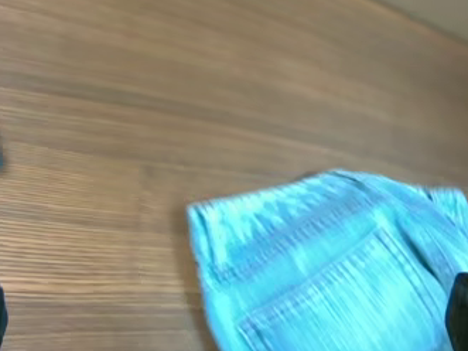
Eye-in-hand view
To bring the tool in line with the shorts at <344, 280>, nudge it right.
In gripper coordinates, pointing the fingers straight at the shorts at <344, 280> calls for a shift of 8.1 centimeters right and 16.5 centimeters down.
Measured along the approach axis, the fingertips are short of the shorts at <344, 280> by 17.5 centimeters.
